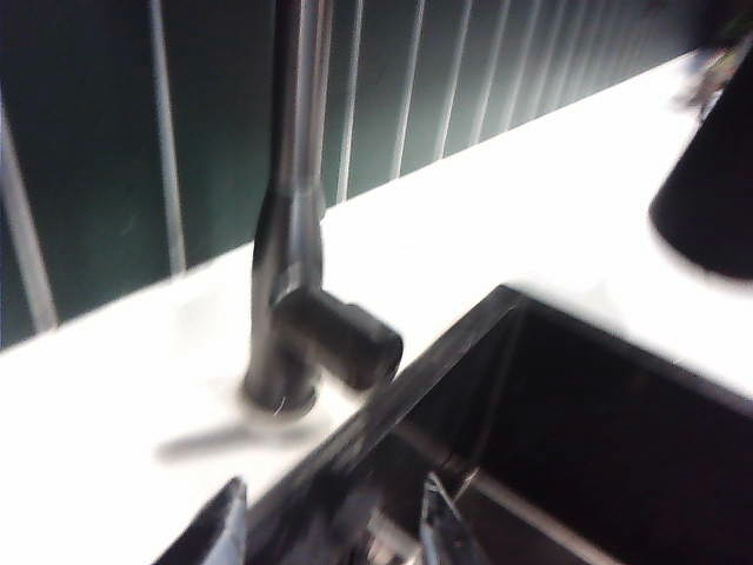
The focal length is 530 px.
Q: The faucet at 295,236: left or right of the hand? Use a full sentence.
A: Relative to the gripper, the faucet at 295,236 is on the left.
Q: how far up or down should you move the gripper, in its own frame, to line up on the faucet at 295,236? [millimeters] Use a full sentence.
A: In gripper coordinates, the vertical correction needed to align with the faucet at 295,236 is 28 millimetres down.
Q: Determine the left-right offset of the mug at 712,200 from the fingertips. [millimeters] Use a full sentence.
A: Seen from the wrist camera, the mug at 712,200 is offset from the fingertips by 171 millimetres right.
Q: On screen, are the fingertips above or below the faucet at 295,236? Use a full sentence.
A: The fingertips appear below the faucet at 295,236 in the image.
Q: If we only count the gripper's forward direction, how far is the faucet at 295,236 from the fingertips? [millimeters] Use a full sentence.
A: Depth-wise, along the approach, the faucet at 295,236 lies in front of the fingers by 179 millimetres.
